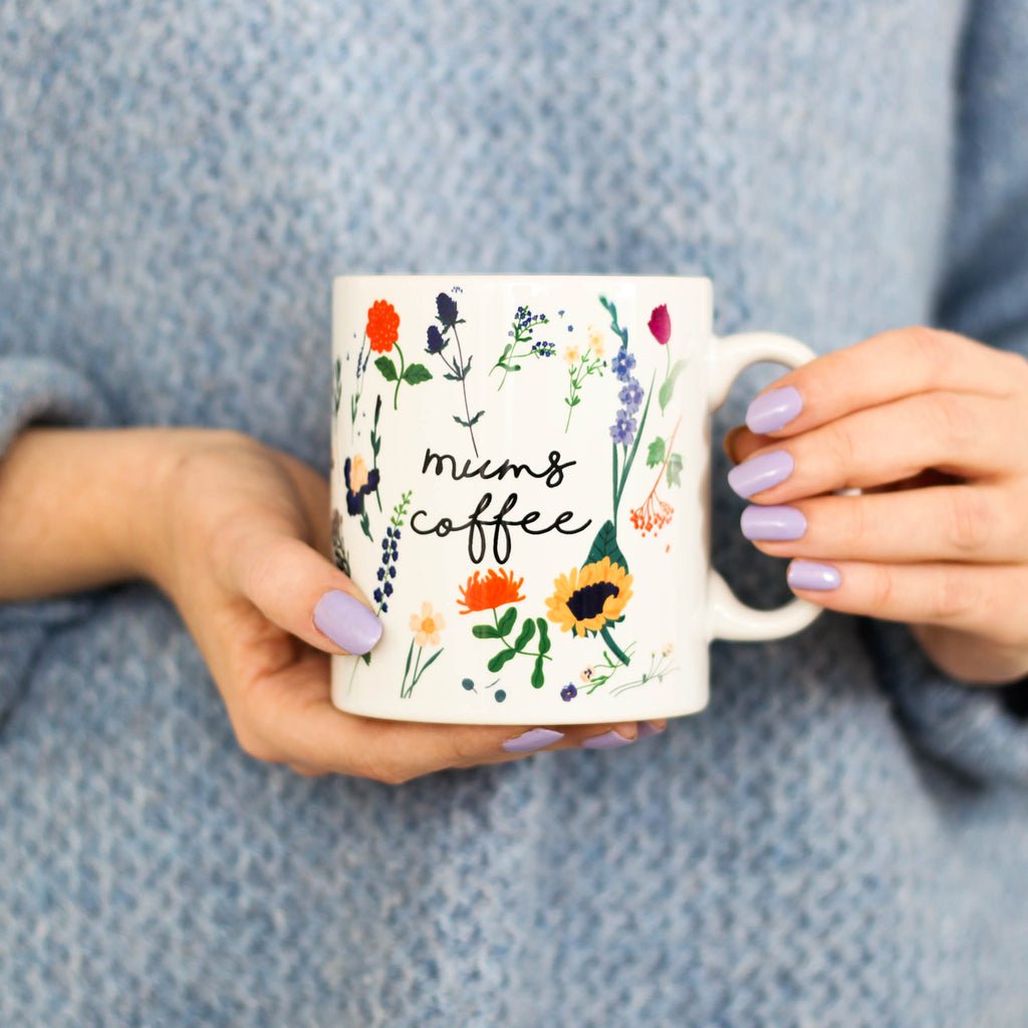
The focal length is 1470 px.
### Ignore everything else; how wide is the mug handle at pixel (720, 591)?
2.6 cm

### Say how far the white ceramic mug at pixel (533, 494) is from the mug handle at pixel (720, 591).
6.0 cm

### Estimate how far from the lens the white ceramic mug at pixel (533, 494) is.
30.3 cm

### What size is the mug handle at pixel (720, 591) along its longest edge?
7.0 cm

